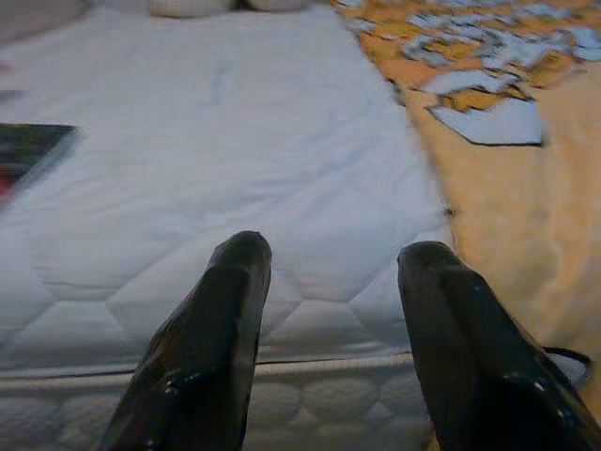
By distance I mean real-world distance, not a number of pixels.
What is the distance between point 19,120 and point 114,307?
0.333 meters

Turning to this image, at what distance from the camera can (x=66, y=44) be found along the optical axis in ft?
2.779

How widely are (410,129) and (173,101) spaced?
1.082 feet

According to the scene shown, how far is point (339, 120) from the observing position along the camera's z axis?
0.476 meters

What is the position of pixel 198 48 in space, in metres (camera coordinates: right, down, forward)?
(-0.216, -0.371, 0.802)

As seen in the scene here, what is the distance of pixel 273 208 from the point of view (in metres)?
0.346

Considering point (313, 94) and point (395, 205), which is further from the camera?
point (313, 94)

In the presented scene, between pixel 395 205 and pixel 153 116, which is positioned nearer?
pixel 395 205

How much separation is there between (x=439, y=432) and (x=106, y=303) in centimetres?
29.7

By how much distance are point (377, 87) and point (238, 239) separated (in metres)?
0.522

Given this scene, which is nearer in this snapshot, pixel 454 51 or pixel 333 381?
pixel 333 381

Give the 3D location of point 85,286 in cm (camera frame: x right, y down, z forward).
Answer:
(-17.4, 4.8, 31.1)

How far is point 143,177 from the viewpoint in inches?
15.07

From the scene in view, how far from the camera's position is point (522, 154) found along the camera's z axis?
14.64 inches

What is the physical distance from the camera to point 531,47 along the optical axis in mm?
670

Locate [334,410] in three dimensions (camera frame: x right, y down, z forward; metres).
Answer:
(0.029, 0.165, 0.348)

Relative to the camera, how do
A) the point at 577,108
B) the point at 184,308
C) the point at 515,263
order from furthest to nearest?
the point at 577,108 > the point at 515,263 > the point at 184,308

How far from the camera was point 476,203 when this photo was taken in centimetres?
33.1

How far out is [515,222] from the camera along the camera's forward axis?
320 millimetres

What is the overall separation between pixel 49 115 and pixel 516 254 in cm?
56.0

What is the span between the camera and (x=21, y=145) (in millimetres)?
419

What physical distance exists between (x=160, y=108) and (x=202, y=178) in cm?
20.4

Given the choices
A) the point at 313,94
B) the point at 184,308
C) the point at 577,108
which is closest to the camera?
the point at 184,308
